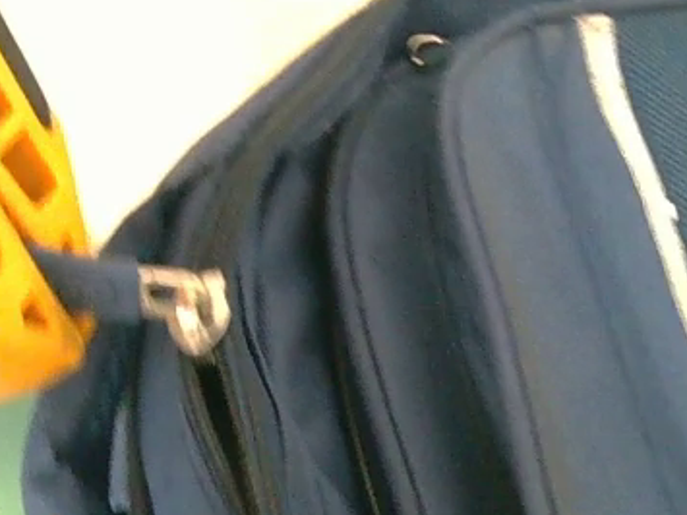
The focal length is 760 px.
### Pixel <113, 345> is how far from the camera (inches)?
About 6in

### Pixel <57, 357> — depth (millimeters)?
About 114mm

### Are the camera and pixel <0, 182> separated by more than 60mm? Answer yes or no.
Yes

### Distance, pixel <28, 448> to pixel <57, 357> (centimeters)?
About 3cm

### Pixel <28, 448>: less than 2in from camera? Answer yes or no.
No

